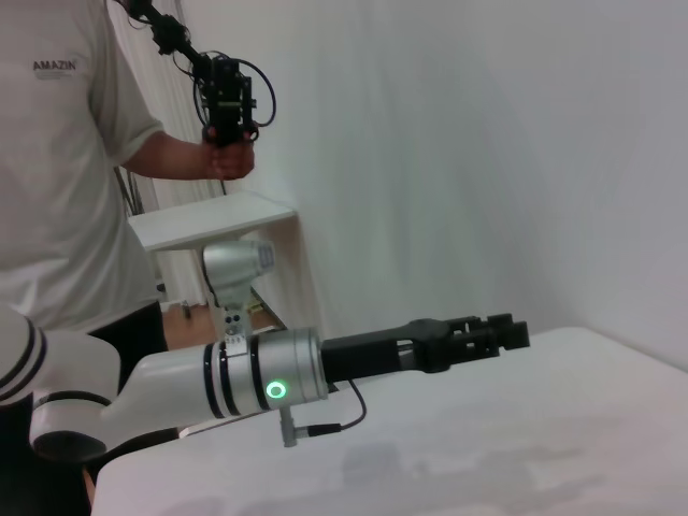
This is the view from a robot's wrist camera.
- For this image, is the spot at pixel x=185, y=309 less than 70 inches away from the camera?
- No.
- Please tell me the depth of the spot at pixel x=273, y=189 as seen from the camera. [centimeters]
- Approx. 219.3 centimeters.
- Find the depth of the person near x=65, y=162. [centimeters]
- Approx. 98.0 centimeters.
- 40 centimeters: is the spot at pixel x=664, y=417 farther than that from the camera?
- Yes.
